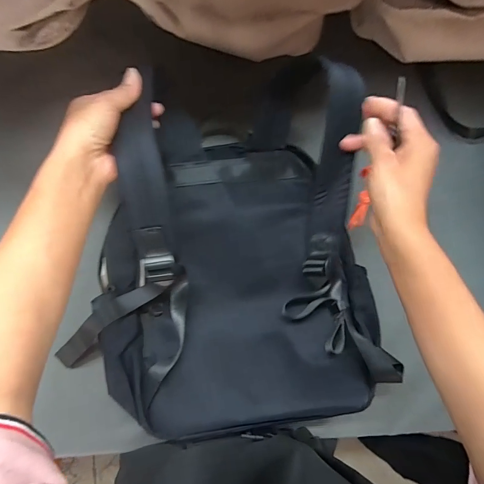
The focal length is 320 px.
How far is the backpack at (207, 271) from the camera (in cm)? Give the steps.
Endpoints: (296, 60), (296, 424)
Real span ~ 42.7 cm
Span in the image = 424 - 60 = 364 px
Depth = focal length * real span / span in the image = 320 * 42.7 / 364 = 37.5 cm
